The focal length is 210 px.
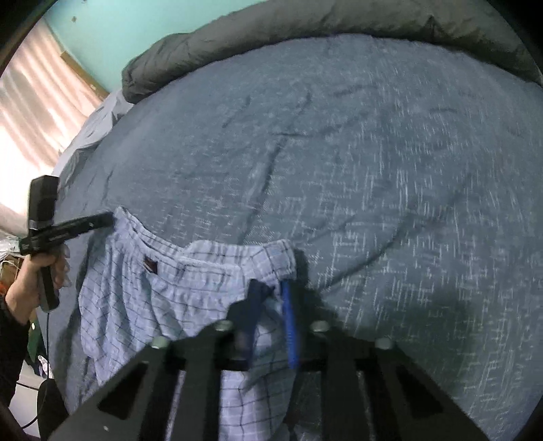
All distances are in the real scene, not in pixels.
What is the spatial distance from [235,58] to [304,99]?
1.539ft

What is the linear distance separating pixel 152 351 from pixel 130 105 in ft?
4.292

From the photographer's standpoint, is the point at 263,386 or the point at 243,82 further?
the point at 243,82

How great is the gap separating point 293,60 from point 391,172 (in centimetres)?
39.5

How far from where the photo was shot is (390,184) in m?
0.150

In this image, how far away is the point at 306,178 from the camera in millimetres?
183

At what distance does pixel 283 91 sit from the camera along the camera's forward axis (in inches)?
11.24

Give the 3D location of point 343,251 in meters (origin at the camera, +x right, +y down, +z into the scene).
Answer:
(0.051, 0.013, 0.141)

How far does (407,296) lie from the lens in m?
0.113

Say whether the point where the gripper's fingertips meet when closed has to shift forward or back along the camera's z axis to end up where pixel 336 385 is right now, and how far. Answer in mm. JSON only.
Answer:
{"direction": "back", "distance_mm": 81}

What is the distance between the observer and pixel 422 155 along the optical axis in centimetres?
14.9

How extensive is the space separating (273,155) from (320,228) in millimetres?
104

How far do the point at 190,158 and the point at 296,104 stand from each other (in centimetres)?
16.8

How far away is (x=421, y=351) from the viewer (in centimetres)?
9.3

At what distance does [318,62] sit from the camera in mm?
312

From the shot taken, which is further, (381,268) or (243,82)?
(243,82)

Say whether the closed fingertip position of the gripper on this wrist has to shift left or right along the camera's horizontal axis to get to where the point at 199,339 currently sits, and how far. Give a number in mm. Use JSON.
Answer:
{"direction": "left", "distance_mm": 29}

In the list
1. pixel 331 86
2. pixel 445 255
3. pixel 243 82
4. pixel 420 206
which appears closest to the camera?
pixel 445 255

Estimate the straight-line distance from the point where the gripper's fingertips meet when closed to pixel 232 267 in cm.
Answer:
4.4

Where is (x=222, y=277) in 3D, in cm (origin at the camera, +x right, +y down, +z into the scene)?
(-3.8, 3.5, 16.0)

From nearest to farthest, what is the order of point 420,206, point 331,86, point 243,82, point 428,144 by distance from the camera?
point 420,206
point 428,144
point 331,86
point 243,82

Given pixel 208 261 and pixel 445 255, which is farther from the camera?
pixel 208 261

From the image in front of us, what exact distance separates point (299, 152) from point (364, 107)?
11.4 cm

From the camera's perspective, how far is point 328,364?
0.190 ft

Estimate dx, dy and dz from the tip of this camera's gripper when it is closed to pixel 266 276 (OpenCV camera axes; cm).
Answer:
(-0.4, -0.8, 0.4)

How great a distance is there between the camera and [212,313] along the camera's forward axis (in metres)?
0.153

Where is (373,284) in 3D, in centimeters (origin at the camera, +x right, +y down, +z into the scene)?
(6.9, 3.4, 12.5)
